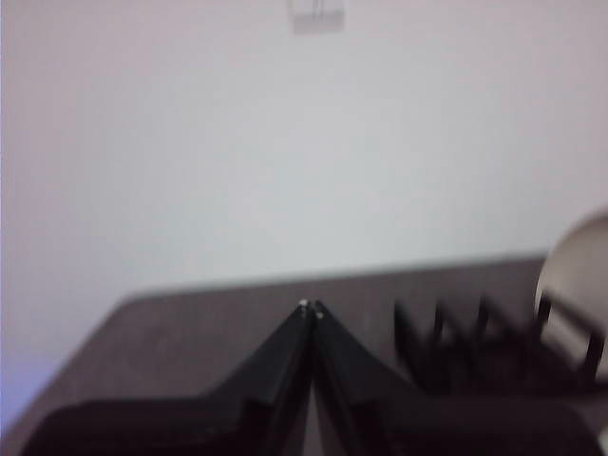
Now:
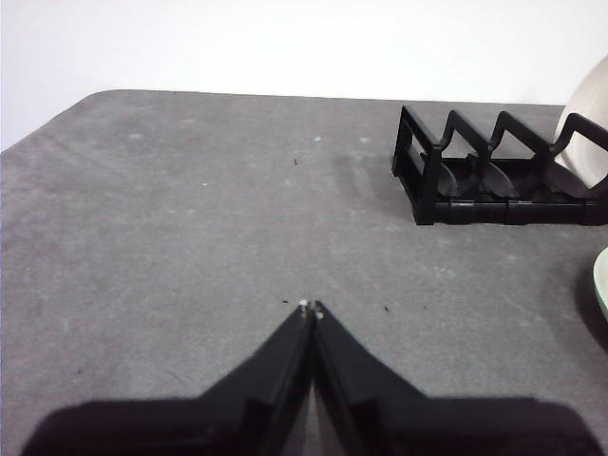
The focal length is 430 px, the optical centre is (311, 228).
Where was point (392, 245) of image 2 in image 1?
hidden
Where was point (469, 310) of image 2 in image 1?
out of view
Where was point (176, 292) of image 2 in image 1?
out of view
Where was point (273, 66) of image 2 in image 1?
[277, 259]
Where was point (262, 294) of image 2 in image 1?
out of view
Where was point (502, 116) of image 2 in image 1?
[481, 303]
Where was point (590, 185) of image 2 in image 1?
[574, 359]
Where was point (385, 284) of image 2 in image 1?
out of view
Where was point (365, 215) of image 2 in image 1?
hidden
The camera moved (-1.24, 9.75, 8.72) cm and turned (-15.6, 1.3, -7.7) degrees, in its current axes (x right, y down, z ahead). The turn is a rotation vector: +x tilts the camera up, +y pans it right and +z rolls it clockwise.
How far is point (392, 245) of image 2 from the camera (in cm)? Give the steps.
Match in image 1: hidden, so can't triangulate
Estimated depth ~ 37.8 cm
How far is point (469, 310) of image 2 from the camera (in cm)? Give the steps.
Match in image 1: out of view, so can't triangulate
Estimated depth ~ 31.2 cm
